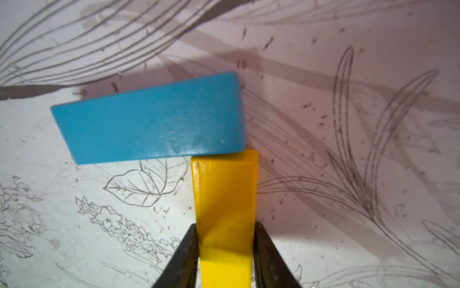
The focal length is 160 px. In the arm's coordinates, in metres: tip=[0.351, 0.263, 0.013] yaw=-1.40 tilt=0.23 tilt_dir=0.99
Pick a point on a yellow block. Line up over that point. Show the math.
Yellow block: at (224, 175)
Where the gripper would land: (227, 234)
Error right in the picture: about 0.000 m
Error up in the picture: about 0.041 m
Picture right, in the arm's axes = (cos(yaw), sin(yaw)) = (cos(-1.40), sin(-1.40)) = (0.170, -0.985)
Picture up, in the arm's axes = (-sin(yaw), cos(yaw)) = (0.985, 0.170)
Move = error right * picture right + error up * picture up = 0.000 * (0.170, -0.985) + 0.041 * (0.985, 0.170) = (0.040, 0.007) m
Target = tip + move = (0.351, 0.263) + (0.040, 0.007) = (0.391, 0.270) m
Distance to move = sqrt(0.040^2 + 0.007^2) = 0.041 m
Lined up before moving (within 0.02 m)? 0.041 >= 0.02, so no
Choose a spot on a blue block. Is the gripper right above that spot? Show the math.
Blue block: at (182, 118)
Where the gripper would land: (227, 234)
Error right in the picture: about -0.018 m
Error up in the picture: about 0.065 m
Picture right, in the arm's axes = (cos(yaw), sin(yaw)) = (cos(-1.40), sin(-1.40)) = (0.170, -0.985)
Picture up, in the arm's axes = (-sin(yaw), cos(yaw)) = (0.985, 0.170)
Move = error right * picture right + error up * picture up = -0.018 * (0.170, -0.985) + 0.065 * (0.985, 0.170) = (0.061, 0.029) m
Target = tip + move = (0.351, 0.263) + (0.061, 0.029) = (0.412, 0.292) m
Distance to move = sqrt(0.061^2 + 0.029^2) = 0.068 m
Lined up (within 0.02 m)? 0.068 >= 0.02, so no
